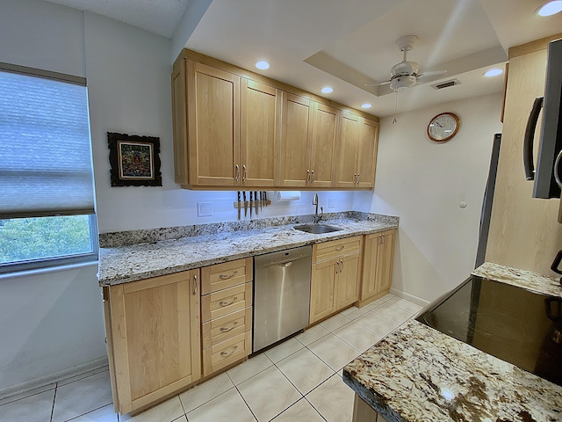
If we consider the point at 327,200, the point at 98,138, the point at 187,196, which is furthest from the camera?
the point at 327,200

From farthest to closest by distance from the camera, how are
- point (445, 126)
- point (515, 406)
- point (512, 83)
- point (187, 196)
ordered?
point (445, 126)
point (187, 196)
point (512, 83)
point (515, 406)

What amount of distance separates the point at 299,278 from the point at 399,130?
224cm

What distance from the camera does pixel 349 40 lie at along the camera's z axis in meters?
1.73

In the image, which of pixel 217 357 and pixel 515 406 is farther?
pixel 217 357

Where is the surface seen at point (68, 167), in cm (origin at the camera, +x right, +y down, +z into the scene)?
(-152, -31, 171)

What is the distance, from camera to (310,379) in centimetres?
179

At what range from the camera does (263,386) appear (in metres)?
1.72

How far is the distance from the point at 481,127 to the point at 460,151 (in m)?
0.27

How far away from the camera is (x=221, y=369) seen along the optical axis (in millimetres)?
1833

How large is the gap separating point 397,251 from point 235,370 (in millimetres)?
2350

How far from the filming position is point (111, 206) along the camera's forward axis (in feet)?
5.87

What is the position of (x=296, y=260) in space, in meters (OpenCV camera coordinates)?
(0.13, 0.43, 2.09)

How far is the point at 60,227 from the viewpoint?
1757 mm

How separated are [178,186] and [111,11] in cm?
124

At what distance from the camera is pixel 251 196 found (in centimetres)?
248

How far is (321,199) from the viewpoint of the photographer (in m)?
3.15

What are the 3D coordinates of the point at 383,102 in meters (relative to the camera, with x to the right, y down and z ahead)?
(1.11, -1.18, 2.61)

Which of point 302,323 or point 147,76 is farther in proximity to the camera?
point 302,323

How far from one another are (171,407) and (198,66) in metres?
2.31

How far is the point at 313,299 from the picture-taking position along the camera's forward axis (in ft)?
7.64

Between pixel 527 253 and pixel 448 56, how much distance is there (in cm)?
156

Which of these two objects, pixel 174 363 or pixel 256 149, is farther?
pixel 256 149
